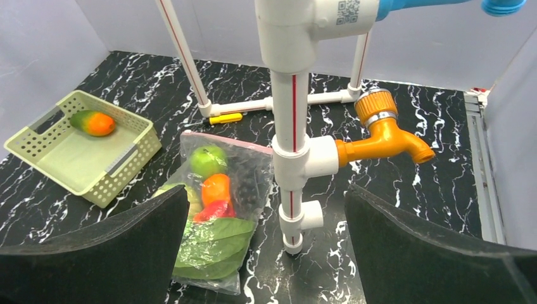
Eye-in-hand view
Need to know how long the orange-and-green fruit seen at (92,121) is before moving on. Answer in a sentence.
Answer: Measured end to end, the orange-and-green fruit seen at (92,121) is approximately 10.9 cm.
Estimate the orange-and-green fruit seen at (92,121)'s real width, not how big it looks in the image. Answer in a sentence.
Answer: Measured across, the orange-and-green fruit seen at (92,121) comes to 6.2 cm.
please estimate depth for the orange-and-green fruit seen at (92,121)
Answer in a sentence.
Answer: Relative to the camera, the orange-and-green fruit seen at (92,121) sits at a depth of 67.7 cm.
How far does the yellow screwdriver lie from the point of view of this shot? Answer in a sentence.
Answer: Seen from the camera, the yellow screwdriver lies at a depth of 69.8 cm.
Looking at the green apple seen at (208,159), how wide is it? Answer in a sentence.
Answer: For the green apple seen at (208,159), the width is 7.6 cm.
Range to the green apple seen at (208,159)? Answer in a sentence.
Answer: From the viewpoint of this photo, the green apple seen at (208,159) is 55.4 cm away.
